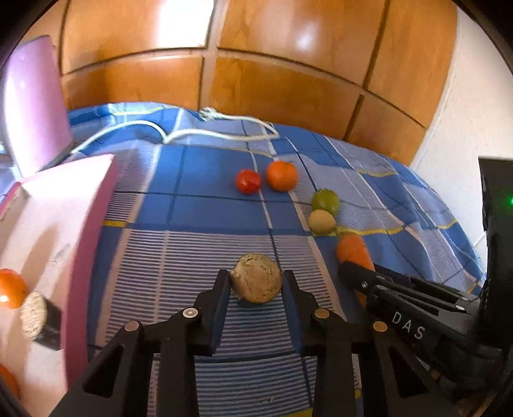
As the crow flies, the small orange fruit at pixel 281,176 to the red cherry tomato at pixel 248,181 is 4.1 centimeters.
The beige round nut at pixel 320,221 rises 2.0 centimeters from the table.
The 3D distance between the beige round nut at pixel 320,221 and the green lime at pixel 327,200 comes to 3.1 centimeters.
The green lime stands 2.8 centimeters high.
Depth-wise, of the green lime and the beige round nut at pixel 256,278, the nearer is the beige round nut.
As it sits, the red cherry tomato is 2.0 centimeters tall.
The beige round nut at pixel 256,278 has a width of 3.0 centimeters.
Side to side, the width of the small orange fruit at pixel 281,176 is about 3.8 centimeters.
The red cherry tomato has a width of 2.8 centimeters.
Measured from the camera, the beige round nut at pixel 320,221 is 18.5 centimeters away.
